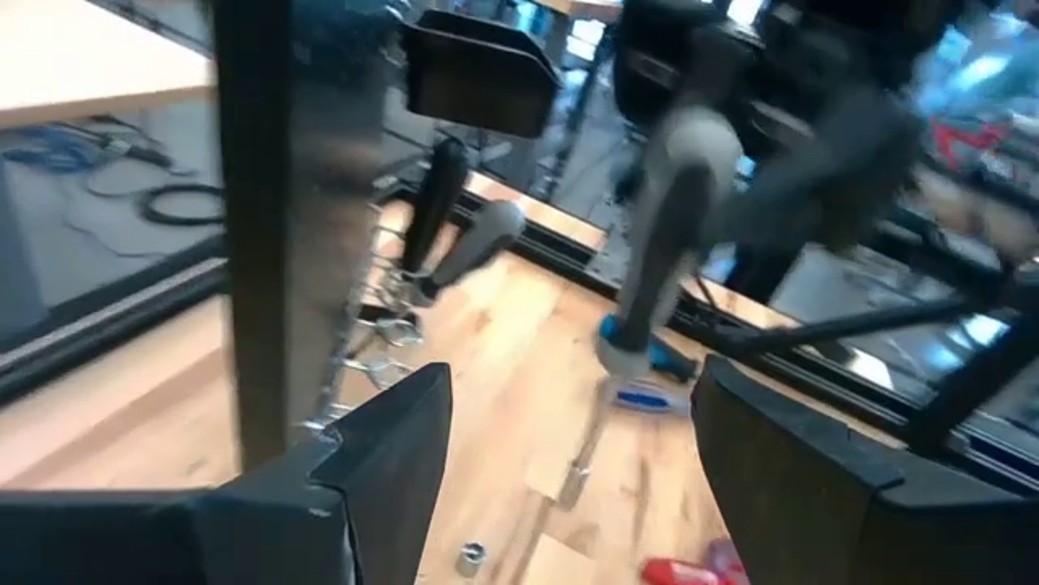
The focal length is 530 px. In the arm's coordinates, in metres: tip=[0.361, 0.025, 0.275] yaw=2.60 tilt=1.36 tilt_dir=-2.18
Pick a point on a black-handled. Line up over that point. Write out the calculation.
Black-handled: at (442, 187)
Spot straight below the gripper: below the picture
Error right in the picture ≈ -0.048 m
Error up in the picture ≈ 0.266 m
Picture right, in the arm's axes = (cos(yaw), sin(yaw)) = (cos(2.60), sin(2.60)) = (-0.857, 0.516)
Picture up, in the arm's axes = (-sin(yaw), cos(yaw)) = (-0.516, -0.857)
Move = error right * picture right + error up * picture up = -0.048 * (-0.857, 0.516) + 0.266 * (-0.516, -0.857) = (-0.096, -0.253) m
New position = tip + move = (0.361, 0.025) + (-0.096, -0.253) = (0.265, -0.228) m
Length of the move = sqrt((-0.096)^2 + (-0.253)^2) = 0.271 m
Lined up before moving (within 0.02 m)? 0.271 >= 0.02, so no
